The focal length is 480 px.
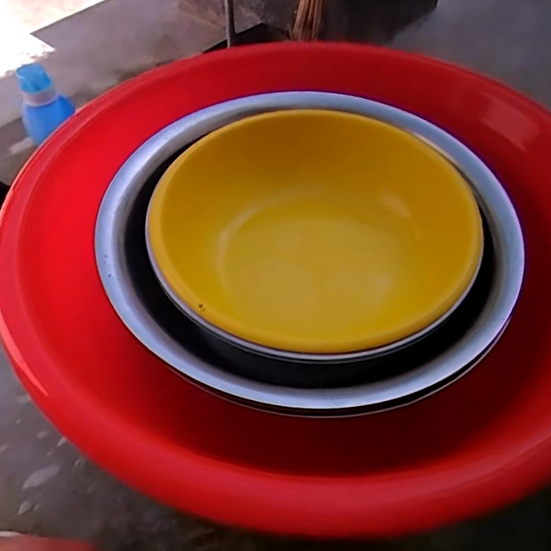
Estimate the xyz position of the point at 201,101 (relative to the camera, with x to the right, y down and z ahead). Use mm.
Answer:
(-101, -237, 657)

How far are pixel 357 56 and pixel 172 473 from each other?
585 millimetres

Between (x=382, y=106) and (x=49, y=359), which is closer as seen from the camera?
(x=49, y=359)

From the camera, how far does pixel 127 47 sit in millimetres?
1448

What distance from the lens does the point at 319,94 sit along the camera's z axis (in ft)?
2.264

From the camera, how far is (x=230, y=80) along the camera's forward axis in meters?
0.665

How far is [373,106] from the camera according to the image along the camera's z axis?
666mm

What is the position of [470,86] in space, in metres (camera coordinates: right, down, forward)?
(0.242, -0.234, 0.598)

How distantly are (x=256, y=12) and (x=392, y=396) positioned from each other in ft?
4.339

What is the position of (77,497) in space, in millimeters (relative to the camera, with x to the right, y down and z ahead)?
(-298, 333, 723)

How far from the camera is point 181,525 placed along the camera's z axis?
0.698 metres

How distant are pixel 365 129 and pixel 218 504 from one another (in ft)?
1.721

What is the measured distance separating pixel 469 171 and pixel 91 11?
1461mm

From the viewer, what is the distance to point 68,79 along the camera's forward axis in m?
1.434

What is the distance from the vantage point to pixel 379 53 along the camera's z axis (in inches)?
26.71

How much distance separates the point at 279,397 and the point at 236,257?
325 mm

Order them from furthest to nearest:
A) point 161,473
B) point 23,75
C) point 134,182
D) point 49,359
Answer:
point 23,75 > point 134,182 > point 49,359 > point 161,473

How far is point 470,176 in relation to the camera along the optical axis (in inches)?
23.35

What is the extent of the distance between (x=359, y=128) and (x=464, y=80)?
14.3 centimetres

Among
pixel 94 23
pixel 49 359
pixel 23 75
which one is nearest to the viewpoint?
pixel 49 359

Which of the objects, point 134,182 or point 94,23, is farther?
point 94,23

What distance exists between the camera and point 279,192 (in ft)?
2.301
